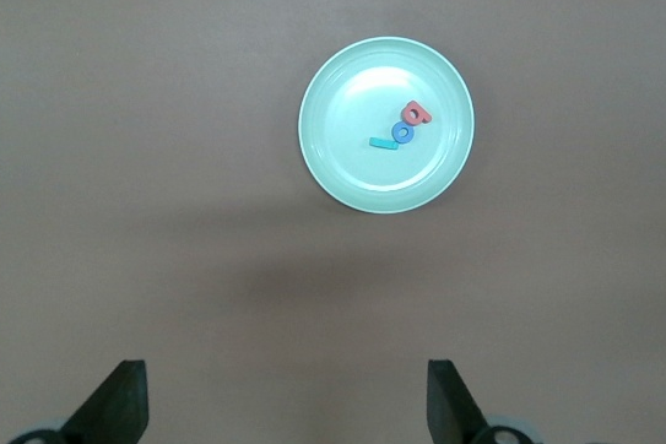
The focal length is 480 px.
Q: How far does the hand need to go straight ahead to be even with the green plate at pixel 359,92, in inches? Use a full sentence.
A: The forward offset of the green plate at pixel 359,92 from the gripper's fingertips along the tool axis is 15.6 in.
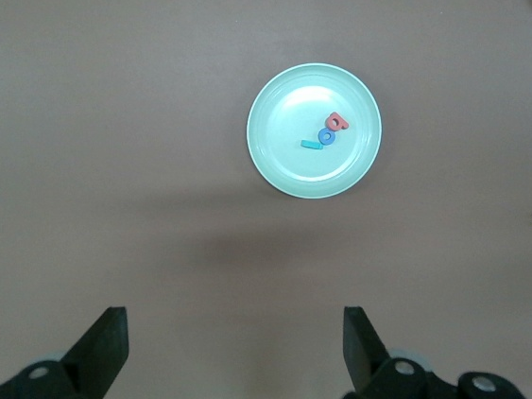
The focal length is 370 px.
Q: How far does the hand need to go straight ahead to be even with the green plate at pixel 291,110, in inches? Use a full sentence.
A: The forward offset of the green plate at pixel 291,110 from the gripper's fingertips along the tool axis is 15.7 in.
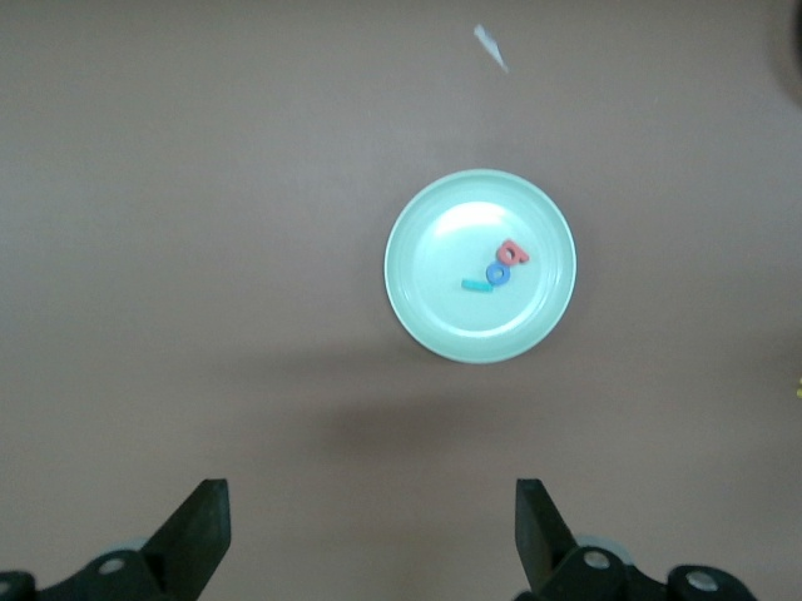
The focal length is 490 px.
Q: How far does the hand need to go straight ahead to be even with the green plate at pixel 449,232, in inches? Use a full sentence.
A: The forward offset of the green plate at pixel 449,232 from the gripper's fingertips along the tool axis is 14.2 in.
